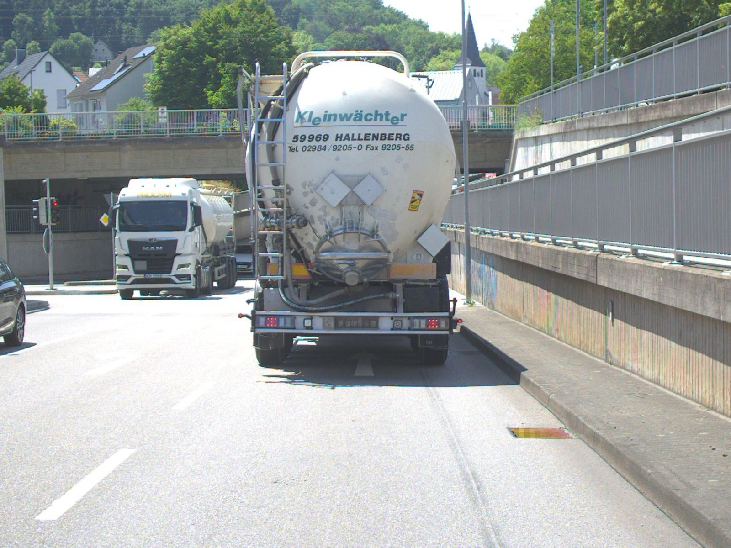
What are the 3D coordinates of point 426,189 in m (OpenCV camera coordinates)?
(0.71, -0.97, 18.07)

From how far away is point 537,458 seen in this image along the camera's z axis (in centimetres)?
1154

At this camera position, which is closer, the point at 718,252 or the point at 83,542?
the point at 83,542

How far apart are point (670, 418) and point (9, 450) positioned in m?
5.24

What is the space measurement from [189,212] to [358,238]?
114ft

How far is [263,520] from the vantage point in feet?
29.2

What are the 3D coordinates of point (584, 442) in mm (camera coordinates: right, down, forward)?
(1771, 1353, 12633)

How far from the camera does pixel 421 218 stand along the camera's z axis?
18.2 m

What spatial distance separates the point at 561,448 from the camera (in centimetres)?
1219

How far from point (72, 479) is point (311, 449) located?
2.17 m

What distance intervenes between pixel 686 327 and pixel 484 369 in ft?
19.7

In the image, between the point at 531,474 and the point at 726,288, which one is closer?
the point at 531,474

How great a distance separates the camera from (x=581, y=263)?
21061mm

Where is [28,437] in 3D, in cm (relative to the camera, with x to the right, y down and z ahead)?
(-271, 131, 1263)

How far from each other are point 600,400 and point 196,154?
6074cm

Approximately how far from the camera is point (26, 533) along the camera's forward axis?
8396 mm

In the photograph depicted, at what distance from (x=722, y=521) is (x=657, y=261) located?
8.84 metres

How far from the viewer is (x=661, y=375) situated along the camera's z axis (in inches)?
614

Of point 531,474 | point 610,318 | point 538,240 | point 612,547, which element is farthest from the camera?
point 538,240

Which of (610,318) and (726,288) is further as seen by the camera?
(610,318)

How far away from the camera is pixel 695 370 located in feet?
45.6

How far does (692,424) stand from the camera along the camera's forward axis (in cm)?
1228

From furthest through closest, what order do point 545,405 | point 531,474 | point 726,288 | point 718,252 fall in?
1. point 545,405
2. point 718,252
3. point 726,288
4. point 531,474
